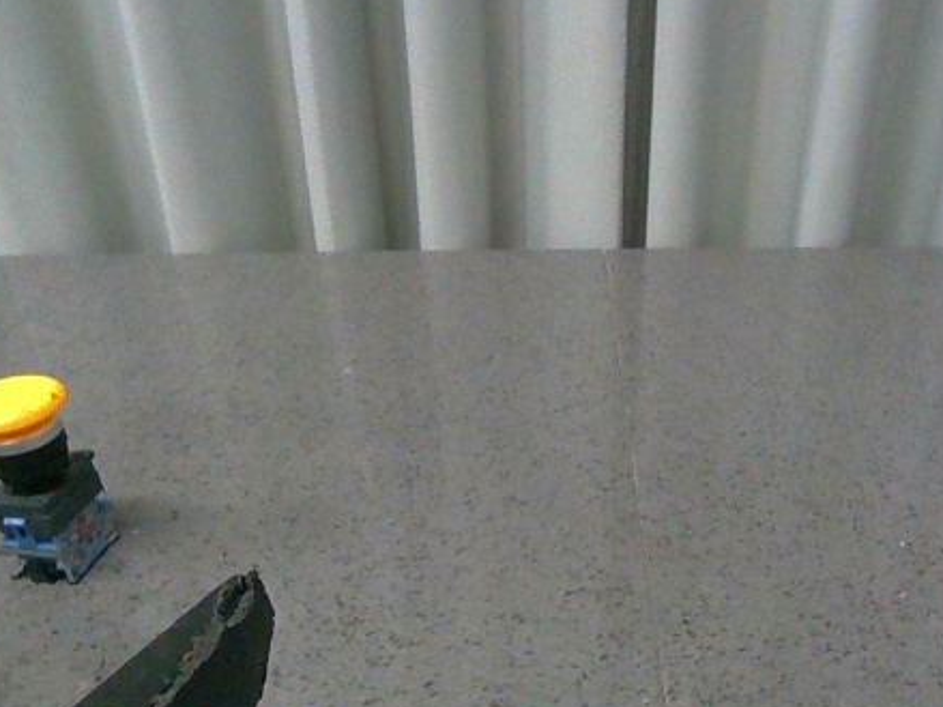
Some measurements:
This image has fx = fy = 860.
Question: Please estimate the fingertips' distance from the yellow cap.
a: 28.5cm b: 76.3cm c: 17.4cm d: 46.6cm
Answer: a

